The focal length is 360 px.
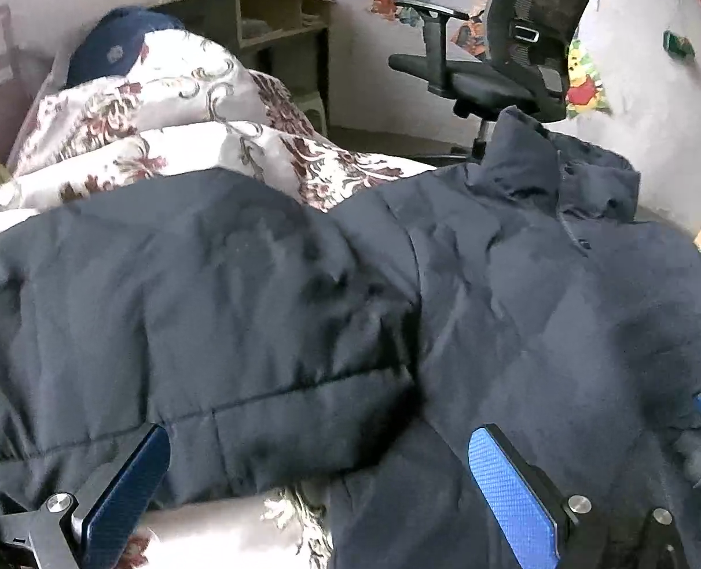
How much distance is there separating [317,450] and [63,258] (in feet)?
0.518

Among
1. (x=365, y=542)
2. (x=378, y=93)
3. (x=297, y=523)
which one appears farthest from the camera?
(x=378, y=93)

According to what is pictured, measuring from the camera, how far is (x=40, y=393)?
100mm

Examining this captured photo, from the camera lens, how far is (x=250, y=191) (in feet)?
0.704

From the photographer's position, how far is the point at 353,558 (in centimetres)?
11.1

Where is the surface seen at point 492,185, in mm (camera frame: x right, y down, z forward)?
(146, -103, 336)

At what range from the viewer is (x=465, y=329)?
227 mm

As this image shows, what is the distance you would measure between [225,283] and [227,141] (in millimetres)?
190

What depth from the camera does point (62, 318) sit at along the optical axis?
0.120 m

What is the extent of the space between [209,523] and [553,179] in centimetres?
40.9

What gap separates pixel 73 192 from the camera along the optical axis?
0.240m

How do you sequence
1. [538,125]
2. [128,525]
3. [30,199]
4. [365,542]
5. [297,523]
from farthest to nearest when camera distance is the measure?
[538,125] > [30,199] > [297,523] > [365,542] > [128,525]

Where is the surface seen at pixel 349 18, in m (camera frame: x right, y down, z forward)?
(0.032, -1.249, 1.314)

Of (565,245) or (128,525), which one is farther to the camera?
(565,245)

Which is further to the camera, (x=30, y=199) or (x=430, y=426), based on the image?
(x=30, y=199)

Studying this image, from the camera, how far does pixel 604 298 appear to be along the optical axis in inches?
9.59

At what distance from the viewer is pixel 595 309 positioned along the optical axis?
9.20 inches

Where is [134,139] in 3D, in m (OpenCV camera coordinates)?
(-0.223, -0.163, 0.305)

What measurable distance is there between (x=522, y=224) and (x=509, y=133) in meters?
0.094

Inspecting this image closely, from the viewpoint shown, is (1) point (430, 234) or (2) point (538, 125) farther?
(2) point (538, 125)

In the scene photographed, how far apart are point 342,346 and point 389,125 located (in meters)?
1.751

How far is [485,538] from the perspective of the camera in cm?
12.3

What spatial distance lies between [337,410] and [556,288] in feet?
0.697
